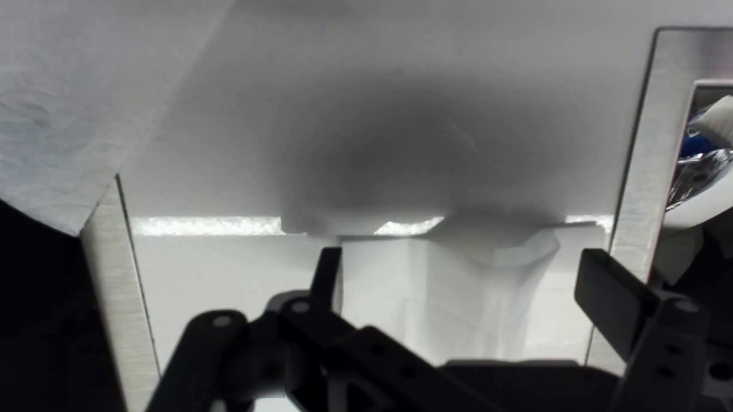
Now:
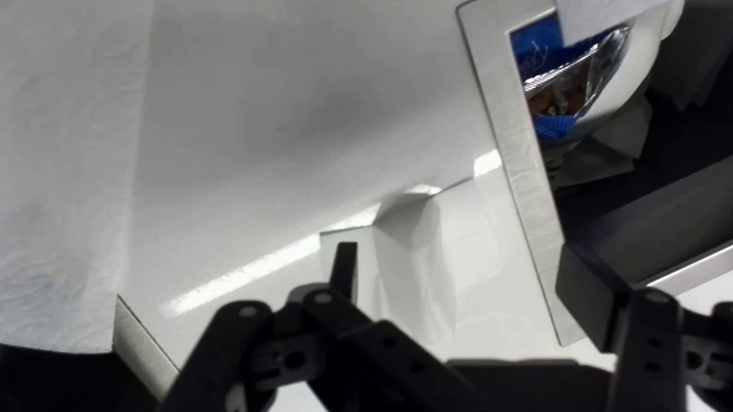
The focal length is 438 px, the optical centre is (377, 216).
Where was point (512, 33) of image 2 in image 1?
[699, 87]
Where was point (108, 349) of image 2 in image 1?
[74, 231]
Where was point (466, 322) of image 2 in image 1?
hidden
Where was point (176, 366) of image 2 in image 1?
[140, 287]
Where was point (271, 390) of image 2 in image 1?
on the gripper
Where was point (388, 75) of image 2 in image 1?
[547, 68]
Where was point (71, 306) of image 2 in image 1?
[56, 161]
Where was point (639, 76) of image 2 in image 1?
[723, 206]
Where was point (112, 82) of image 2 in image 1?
out of view
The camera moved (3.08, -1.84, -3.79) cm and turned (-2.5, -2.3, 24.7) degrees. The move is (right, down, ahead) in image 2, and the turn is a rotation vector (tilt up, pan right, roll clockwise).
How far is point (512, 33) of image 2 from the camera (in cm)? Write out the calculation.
Same point in image 1: (699, 87)
Lens distortion: small
With the camera's turn undone = (699, 87) rotated by (2.5, 2.3, -24.7) degrees = (641, -71)
Shift in x = 641 - 512 = 129 px
Pixels from centre = 641 - 377 = 264 px
Depth = (focal length · move right - pixels from centre · move ahead) / shift = (438 · 3.08 - 264 · (-3.79)) / 129 = (1349.04 - (-1000.56)) / 129 = 2349.6 / 129 = 18.2 cm
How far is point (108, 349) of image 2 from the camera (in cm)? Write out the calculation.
Same point in image 1: (74, 231)
Lens distortion: small
With the camera's turn undone = (74, 231) rotated by (2.5, 2.3, -24.7) degrees = (129, 330)
Shift in x = 129 - 108 = 21 px
Pixels from centre = 129 - 377 = -248 px
Depth = (focal length · move right - pixels from centre · move ahead) / shift = (438 · 3.08 - (-248) · (-3.79)) / 21 = (1349.04 - 939.92) / 21 = 409.12 / 21 = 19.5 cm
